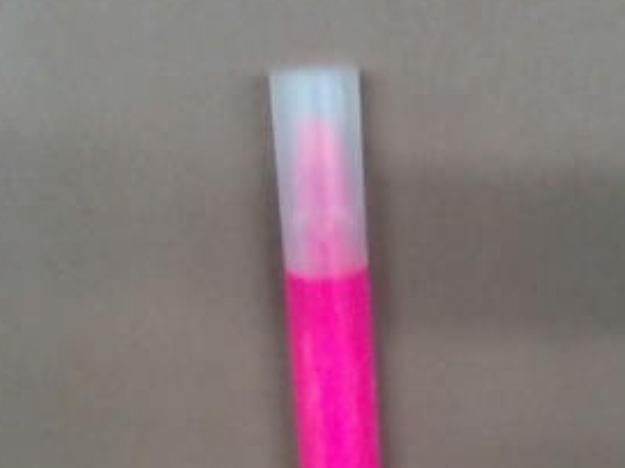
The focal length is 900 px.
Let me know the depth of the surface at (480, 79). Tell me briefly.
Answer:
The surface at (480, 79) sits about 161 mm away.
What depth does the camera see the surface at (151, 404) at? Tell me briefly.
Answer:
About 176 mm from the camera.
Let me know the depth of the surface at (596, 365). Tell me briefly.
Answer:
About 168 mm from the camera.
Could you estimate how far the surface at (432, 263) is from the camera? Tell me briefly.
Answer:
Its depth is about 167 mm.
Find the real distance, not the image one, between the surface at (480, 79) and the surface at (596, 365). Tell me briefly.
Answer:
Somewhere around 59 mm.
